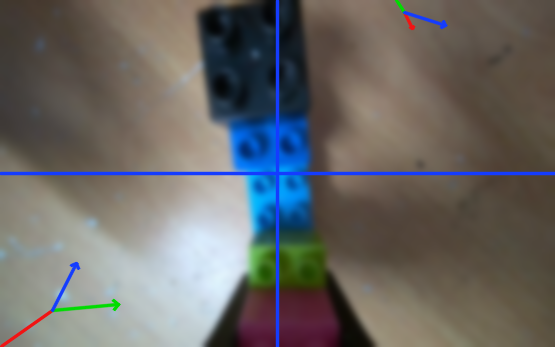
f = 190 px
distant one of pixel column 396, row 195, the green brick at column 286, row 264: pixel column 396, row 195
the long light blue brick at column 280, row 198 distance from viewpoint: 8.7 cm
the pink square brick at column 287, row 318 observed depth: 5.8 cm
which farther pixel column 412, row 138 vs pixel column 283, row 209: pixel column 412, row 138
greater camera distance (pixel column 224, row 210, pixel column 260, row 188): pixel column 224, row 210
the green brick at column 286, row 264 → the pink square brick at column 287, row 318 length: 1.6 cm
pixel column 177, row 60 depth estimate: 11.6 cm
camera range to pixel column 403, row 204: 11.5 cm
